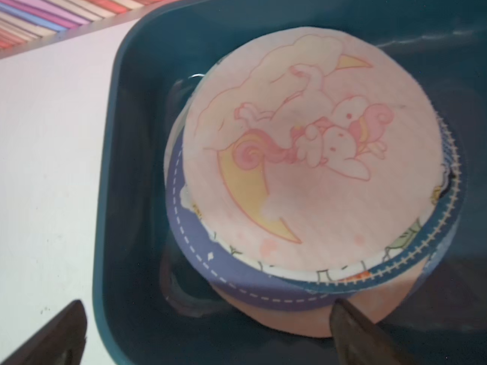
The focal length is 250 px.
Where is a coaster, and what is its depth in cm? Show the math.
Pixel: (313, 141)
Opposite edges: (218, 64), (398, 237)
Size in pixels = sqrt((398 - 218)**2 + (237 - 64)**2) = 250 px
Actual size ~ 18.0 cm
Distance = focal length * actual size / size in pixels = 250 * 18.0 / 250 = 18.0 cm
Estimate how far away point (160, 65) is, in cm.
23.8
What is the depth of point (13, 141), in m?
0.305
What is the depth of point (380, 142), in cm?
17.1
